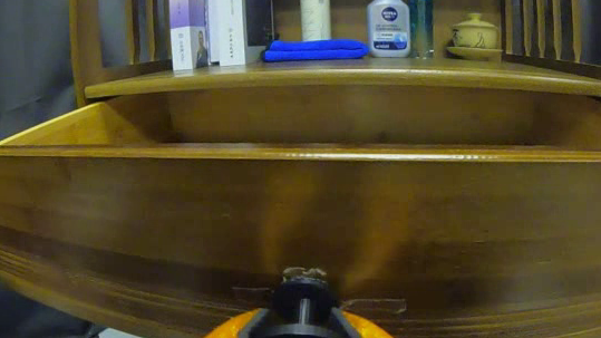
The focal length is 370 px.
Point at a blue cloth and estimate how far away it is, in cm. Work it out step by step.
Pixel: (318, 49)
Endpoints: (266, 51), (367, 48)
Size in the image = sqrt((367 - 266)^2 + (51 - 48)^2) = 101 px
Actual size ≈ 13.1 cm
Distance = focal length * actual size / size in the image = 370 * 13.1 / 101 = 48.0 cm
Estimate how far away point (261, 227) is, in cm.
13.8
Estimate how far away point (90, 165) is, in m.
0.139
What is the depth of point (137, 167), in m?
0.136
